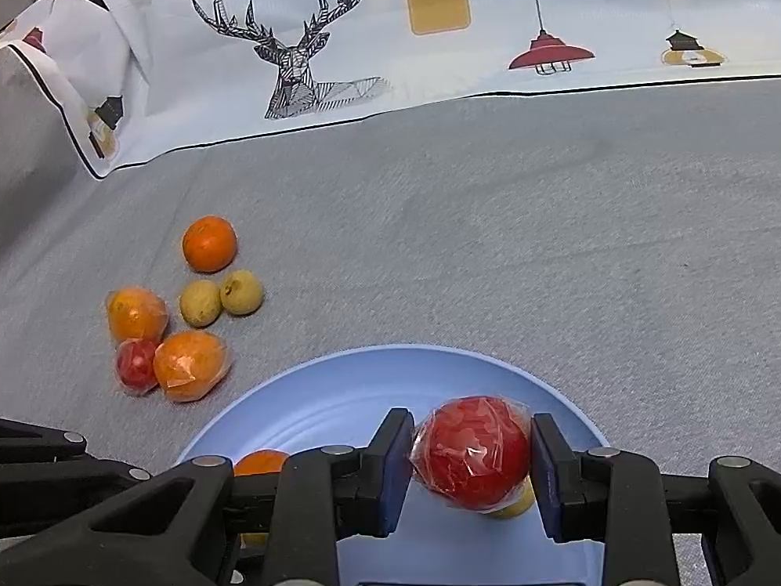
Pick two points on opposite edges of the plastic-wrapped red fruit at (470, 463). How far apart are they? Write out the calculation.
Real size ≈ 2.8 cm
Opposite edges: (470, 511), (471, 395)
Size in pixels = sqrt((471 - 470)^2 + (511 - 395)^2) = 116 px
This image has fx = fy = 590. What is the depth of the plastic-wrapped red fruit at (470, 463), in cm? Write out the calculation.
Depth = focal length * real size / size in pixels = 590 * 2.8 / 116 = 14.2 cm
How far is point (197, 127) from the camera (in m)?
0.528
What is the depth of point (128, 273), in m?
0.374
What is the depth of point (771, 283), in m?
0.295
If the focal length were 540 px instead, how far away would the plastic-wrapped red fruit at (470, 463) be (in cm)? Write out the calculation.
Depth = focal length * real size / size in pixels = 540 * 2.8 / 116 = 13.0 cm
